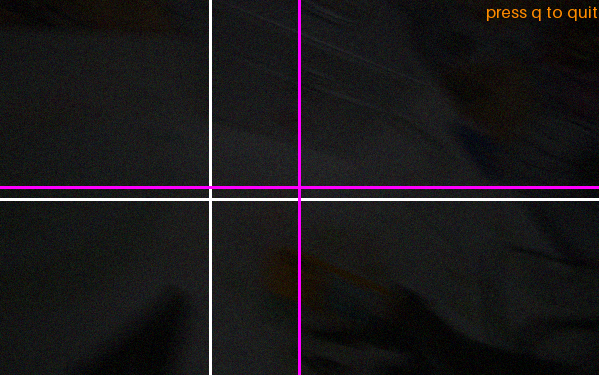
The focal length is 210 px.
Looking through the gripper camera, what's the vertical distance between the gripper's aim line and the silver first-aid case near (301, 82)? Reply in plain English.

Should be 2.9 in up.

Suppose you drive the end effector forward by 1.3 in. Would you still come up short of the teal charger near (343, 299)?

yes

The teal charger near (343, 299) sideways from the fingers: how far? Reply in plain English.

2.0 in right to line up with the teal charger near (343, 299).

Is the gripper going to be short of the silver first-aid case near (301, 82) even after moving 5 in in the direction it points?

yes

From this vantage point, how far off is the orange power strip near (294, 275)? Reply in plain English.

9.6 in.

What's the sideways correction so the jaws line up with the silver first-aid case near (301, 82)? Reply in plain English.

0.4 in right, more or less.

